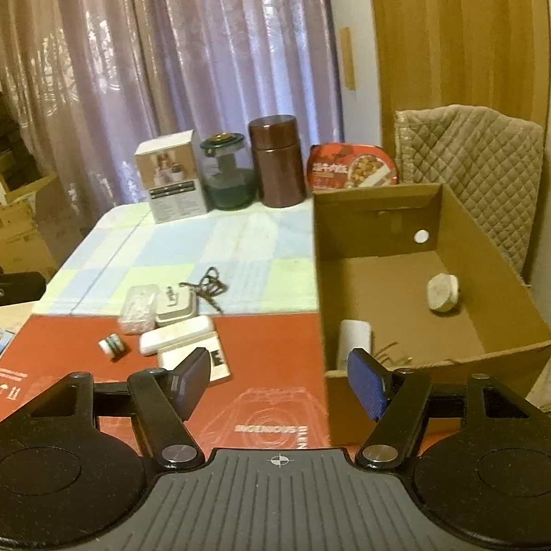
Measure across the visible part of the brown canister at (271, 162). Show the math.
Physical size ≈ 10.1 cm
Opposite edges: (255, 165), (302, 157)
Apparent size = sqrt((302 - 255)^2 + (165 - 157)^2) = 48 px
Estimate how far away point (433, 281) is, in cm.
44.6
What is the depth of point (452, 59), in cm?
60.6
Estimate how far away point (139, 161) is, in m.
0.682
